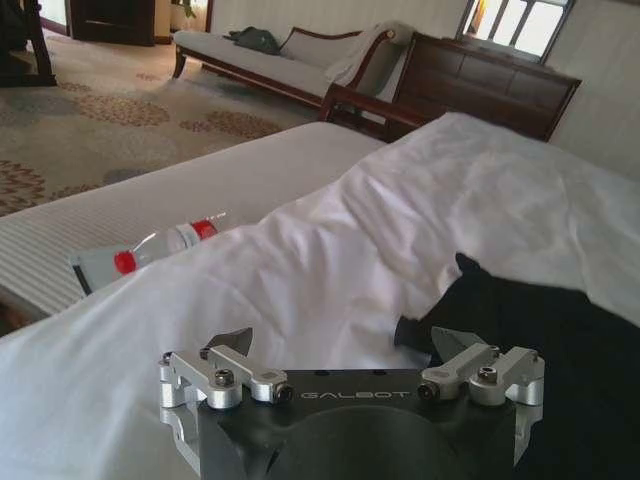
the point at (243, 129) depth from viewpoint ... 268 centimeters
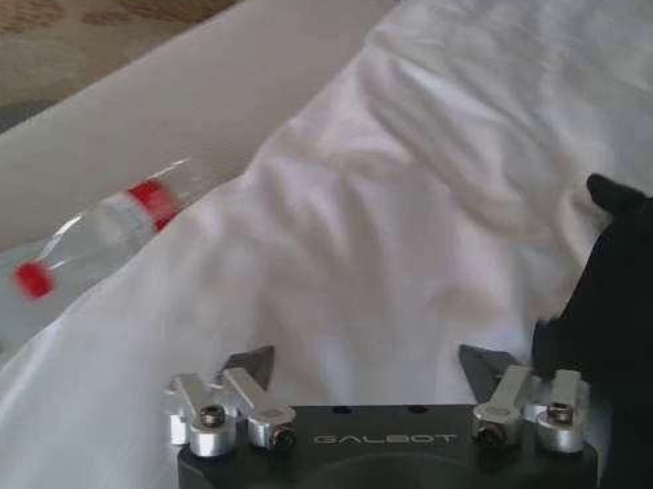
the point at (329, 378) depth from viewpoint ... 24 centimeters
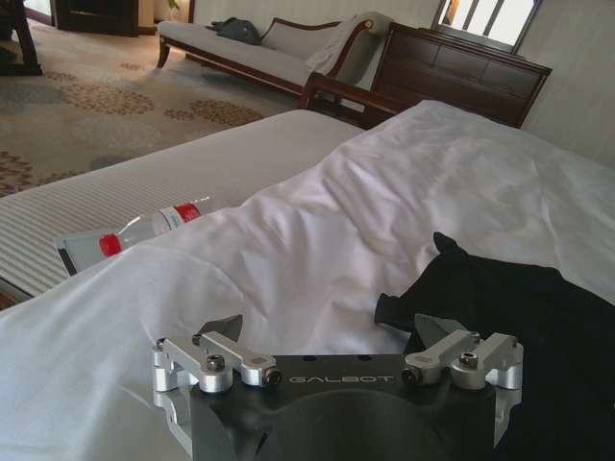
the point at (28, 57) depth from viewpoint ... 228 centimeters
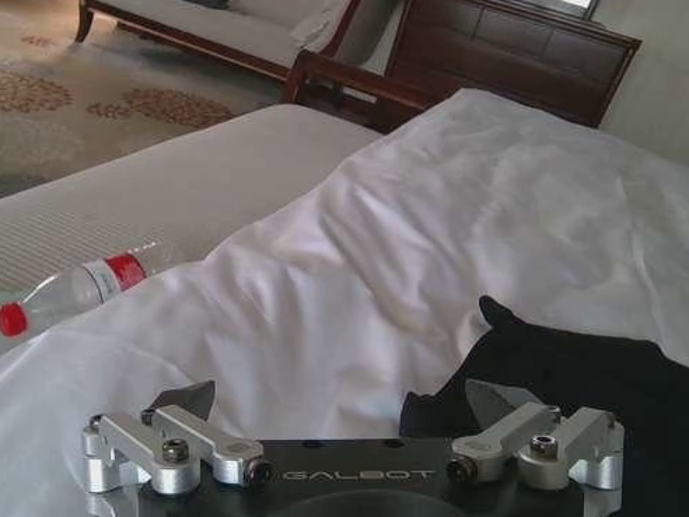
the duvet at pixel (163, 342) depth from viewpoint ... 33 centimeters
